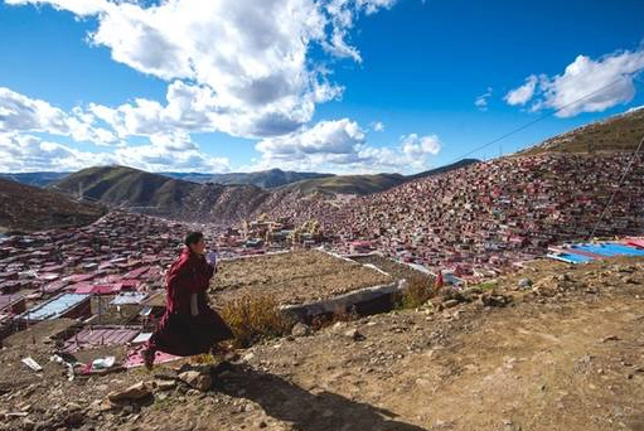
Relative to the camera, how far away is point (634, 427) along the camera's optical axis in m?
2.63

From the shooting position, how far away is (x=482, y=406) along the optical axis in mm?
3126

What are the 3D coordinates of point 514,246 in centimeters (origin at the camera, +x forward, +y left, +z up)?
(2983, -1618, -266)

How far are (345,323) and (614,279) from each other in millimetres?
5390

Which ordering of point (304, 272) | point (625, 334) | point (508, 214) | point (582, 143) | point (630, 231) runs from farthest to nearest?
point (582, 143) > point (508, 214) > point (630, 231) > point (304, 272) > point (625, 334)

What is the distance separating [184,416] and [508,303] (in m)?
5.28

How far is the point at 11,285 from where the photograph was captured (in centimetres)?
1818

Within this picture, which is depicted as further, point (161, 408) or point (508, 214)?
point (508, 214)

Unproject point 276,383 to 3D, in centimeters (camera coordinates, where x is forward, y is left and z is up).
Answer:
(385, 52, -191)

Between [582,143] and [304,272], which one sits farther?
[582,143]

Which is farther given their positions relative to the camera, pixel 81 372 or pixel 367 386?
pixel 81 372

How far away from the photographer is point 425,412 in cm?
314

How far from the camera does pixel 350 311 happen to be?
23.9 ft

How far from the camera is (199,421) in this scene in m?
3.18

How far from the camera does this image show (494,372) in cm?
375

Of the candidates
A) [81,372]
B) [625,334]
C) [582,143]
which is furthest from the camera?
[582,143]

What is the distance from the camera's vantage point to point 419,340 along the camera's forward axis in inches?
187

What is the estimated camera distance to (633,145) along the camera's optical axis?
195 feet

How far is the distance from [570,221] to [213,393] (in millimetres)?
37728

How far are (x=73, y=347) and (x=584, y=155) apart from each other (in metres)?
66.7

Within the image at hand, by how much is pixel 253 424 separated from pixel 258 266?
12358mm

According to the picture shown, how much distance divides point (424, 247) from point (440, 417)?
31198 millimetres

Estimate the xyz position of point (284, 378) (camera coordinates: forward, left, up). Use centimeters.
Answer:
(397, 45, -191)
